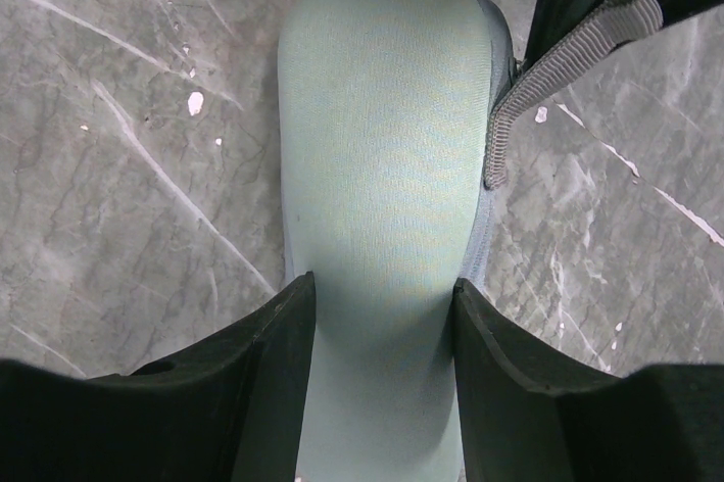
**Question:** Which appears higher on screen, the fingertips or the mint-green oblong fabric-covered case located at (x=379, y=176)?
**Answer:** In the photo, the mint-green oblong fabric-covered case located at (x=379, y=176) appears higher than the fingertips.

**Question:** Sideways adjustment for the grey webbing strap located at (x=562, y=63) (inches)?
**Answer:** 2.1 inches to the right to line up with the grey webbing strap located at (x=562, y=63).

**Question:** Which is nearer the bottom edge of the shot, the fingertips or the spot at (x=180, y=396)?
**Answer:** The spot at (x=180, y=396) is closer to the bottom edge than the fingertips.

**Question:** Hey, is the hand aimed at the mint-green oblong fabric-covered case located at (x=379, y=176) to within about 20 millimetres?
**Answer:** No

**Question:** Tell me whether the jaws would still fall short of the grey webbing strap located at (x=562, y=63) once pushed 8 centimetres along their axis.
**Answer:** No

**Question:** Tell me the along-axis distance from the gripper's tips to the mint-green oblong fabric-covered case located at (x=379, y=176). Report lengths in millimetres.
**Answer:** Approximately 13 millimetres.

